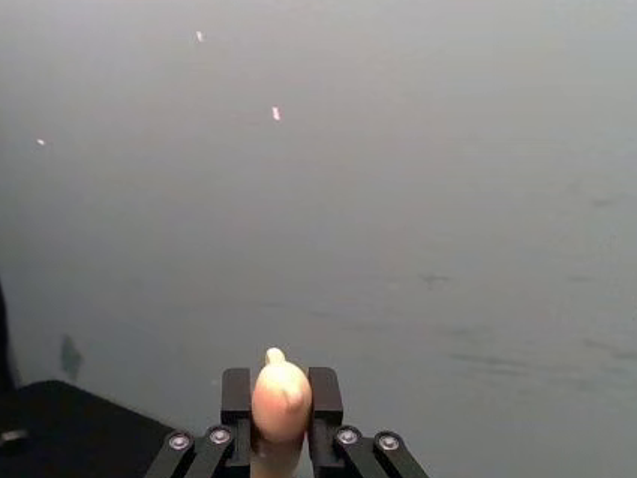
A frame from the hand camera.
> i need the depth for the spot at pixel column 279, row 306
570 mm or so.
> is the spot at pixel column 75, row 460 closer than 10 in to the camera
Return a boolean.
false
